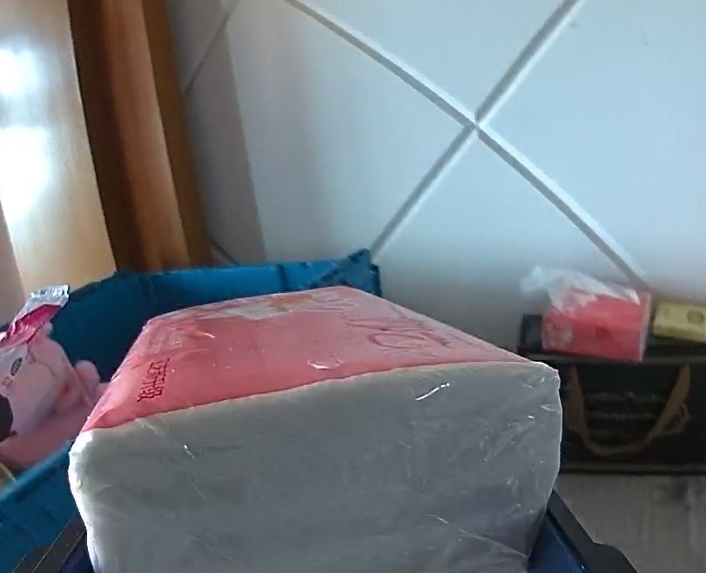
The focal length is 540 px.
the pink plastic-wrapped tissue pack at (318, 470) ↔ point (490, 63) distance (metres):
0.69
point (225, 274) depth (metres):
0.72
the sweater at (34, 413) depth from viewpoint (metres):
no sweater visible
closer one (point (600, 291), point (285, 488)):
point (285, 488)
